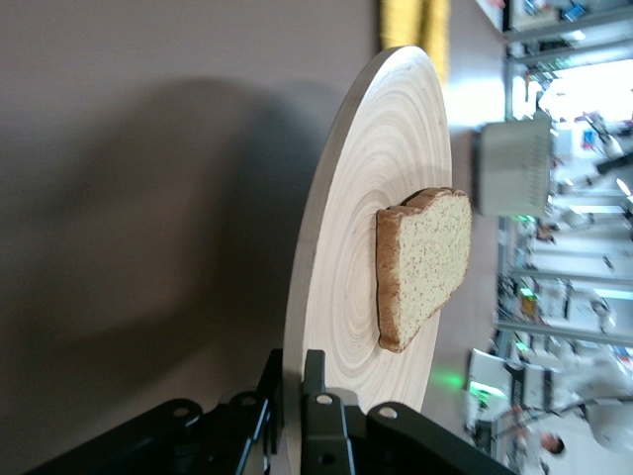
[request] Work out how far the slice at (424, 264) is from the camera's viewpoint. Round it.
[reply] About 28 centimeters.
[request] Depth of the spot at pixel (530, 164) from the viewer? Round it.
[reply] About 94 centimeters.
[request] Is the spot at pixel (259, 338) farther from the camera than the spot at pixel (30, 51)? (Y/N)
[reply] Y.
[request] Check whether the distance from the camera to the spot at pixel (202, 118) is below 40 centimeters. (Y/N)
[reply] Y.
[request] the spot at pixel (446, 161) or the spot at pixel (340, 239) nearer to camera
[reply] The spot at pixel (340, 239).
